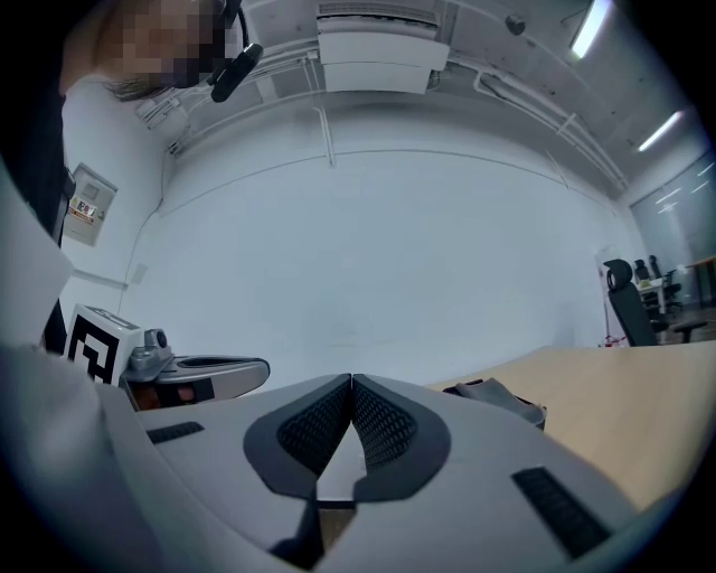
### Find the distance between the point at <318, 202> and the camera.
Roughly 84.0 cm.

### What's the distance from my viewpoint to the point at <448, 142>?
Roughly 92.8 cm.

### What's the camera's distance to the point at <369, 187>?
Roughly 84.7 cm.

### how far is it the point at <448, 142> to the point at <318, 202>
Roughly 107.3 cm.

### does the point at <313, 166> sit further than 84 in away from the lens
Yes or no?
No.

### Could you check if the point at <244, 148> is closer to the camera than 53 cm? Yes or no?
No.

